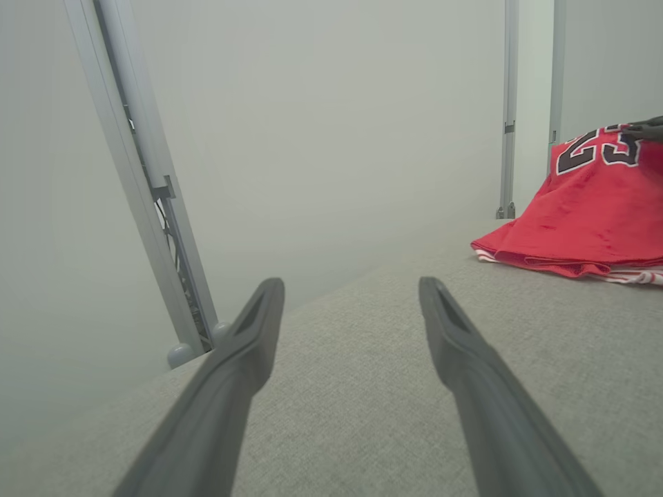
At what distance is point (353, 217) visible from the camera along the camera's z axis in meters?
0.752

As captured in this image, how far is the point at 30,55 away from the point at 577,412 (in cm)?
62.0

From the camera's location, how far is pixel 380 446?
162 mm

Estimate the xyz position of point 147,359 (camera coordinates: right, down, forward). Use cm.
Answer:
(-28.8, 17.4, 54.1)

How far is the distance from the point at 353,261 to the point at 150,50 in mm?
513

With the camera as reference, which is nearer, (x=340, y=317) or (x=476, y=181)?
(x=340, y=317)

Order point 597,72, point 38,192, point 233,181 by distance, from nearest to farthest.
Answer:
point 38,192 → point 233,181 → point 597,72

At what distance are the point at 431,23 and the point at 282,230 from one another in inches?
23.93

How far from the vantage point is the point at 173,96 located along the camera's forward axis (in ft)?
1.683

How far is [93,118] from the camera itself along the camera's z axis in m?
0.457

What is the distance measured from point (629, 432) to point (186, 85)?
61.2 cm

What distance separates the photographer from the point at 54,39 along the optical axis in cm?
42.1

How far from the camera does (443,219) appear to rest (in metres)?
0.945

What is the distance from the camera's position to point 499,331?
0.770 ft

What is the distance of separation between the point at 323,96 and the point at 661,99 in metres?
0.794

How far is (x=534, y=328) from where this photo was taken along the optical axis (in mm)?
231

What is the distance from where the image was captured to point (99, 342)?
49.7 centimetres

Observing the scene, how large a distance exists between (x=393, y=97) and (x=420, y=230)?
0.334 meters

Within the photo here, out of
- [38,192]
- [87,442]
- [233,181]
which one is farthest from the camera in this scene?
[233,181]

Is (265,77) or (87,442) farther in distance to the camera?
(265,77)

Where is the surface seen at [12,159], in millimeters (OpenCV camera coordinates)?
(-375, -105, 415)

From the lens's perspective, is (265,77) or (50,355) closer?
(50,355)

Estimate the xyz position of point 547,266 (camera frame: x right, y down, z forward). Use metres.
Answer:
(0.212, 0.017, 0.317)
